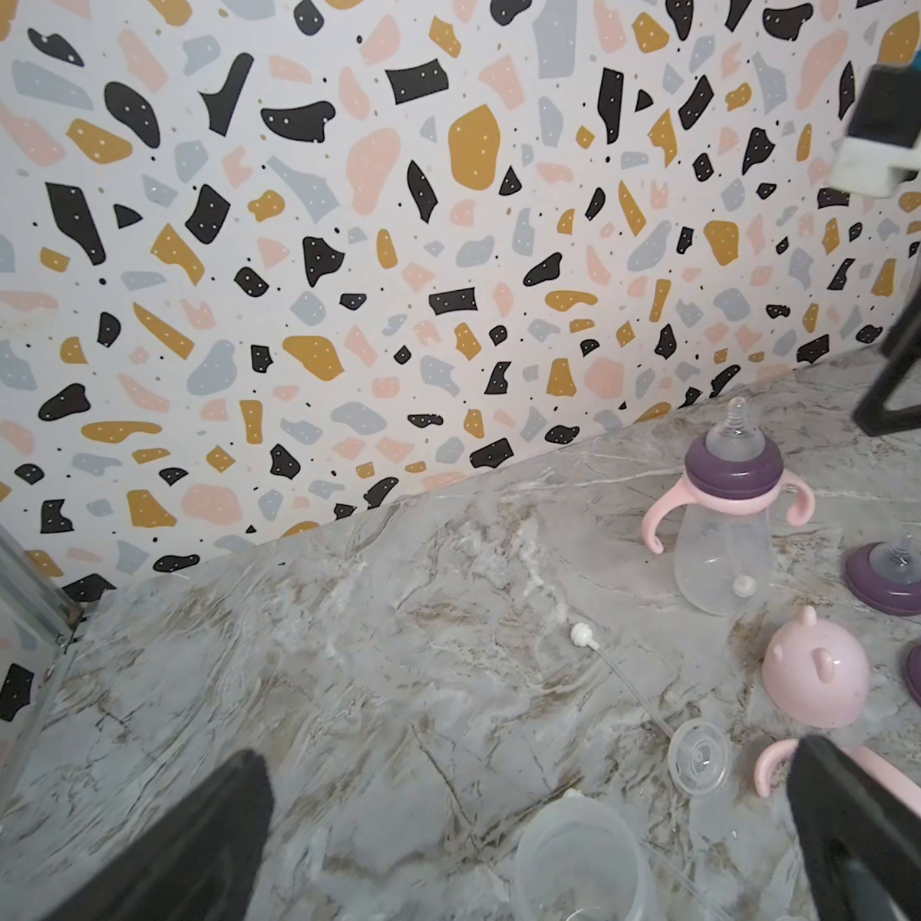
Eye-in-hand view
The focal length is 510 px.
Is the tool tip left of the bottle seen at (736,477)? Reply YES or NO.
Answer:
YES
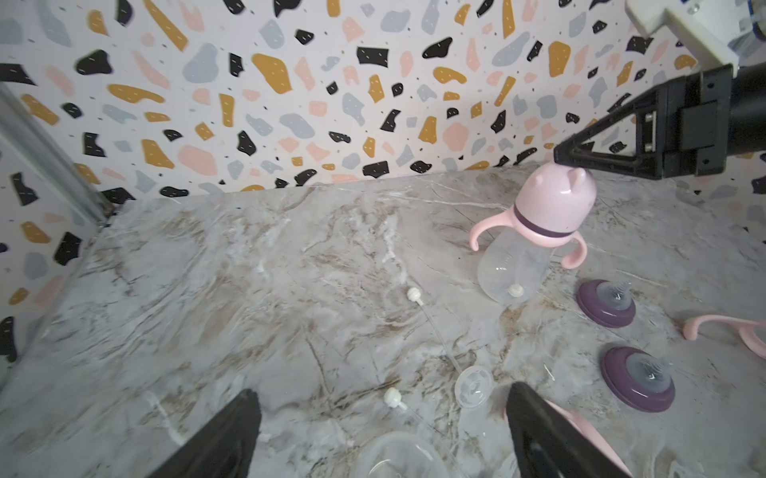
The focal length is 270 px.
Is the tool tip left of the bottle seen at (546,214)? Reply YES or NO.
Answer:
YES
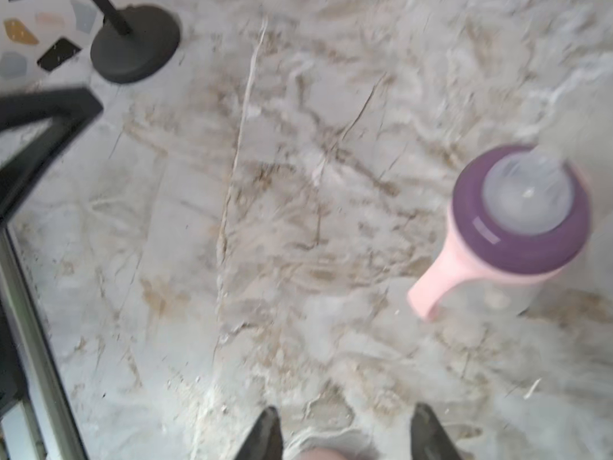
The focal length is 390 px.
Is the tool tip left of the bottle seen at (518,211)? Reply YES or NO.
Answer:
YES
